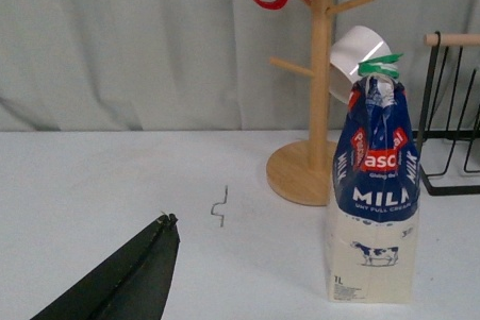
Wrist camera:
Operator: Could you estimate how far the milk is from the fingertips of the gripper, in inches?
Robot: 8 inches
